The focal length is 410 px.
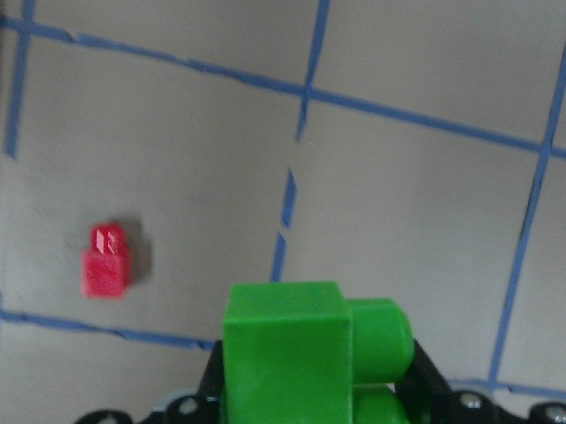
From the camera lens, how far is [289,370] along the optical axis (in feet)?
0.41

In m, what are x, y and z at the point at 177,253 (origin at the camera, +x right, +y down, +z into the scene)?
(-0.095, 0.037, 0.363)

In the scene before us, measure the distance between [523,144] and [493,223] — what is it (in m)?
0.08

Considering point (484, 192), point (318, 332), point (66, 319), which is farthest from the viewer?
point (484, 192)

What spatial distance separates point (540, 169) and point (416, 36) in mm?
174

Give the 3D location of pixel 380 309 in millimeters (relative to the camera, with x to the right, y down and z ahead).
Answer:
(32, 33, 138)

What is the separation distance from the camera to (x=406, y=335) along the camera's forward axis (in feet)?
0.44

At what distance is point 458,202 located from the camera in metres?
0.39

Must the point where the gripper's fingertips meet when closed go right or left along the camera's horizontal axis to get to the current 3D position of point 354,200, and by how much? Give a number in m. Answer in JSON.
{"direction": "right", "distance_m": 0.051}

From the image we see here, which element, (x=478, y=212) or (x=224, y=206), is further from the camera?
(x=478, y=212)

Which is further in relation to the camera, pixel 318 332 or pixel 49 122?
pixel 49 122

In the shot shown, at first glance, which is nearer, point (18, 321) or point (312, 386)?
point (312, 386)

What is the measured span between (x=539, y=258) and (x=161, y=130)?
37.7 cm

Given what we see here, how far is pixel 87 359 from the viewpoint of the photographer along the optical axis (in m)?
0.37

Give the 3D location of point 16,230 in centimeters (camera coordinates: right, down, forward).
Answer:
(-22.6, 1.5, 34.5)

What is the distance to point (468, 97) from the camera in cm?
37.6

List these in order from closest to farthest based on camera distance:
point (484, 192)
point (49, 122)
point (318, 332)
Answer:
point (318, 332) → point (49, 122) → point (484, 192)

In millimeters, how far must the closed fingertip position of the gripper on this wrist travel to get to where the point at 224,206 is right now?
221

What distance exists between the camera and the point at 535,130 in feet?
1.27

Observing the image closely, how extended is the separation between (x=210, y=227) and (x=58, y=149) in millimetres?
141

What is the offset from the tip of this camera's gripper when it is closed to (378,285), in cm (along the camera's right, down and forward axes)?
(7.6, 1.2, 22.8)

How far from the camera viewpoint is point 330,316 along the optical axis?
123 millimetres

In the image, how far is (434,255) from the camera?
0.39 m

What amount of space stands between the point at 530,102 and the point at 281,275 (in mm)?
282

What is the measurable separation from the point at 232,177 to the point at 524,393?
370mm

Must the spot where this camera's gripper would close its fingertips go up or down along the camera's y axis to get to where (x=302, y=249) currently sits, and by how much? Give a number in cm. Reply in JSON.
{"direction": "up", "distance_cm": 2.3}

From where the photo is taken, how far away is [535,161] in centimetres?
39.0
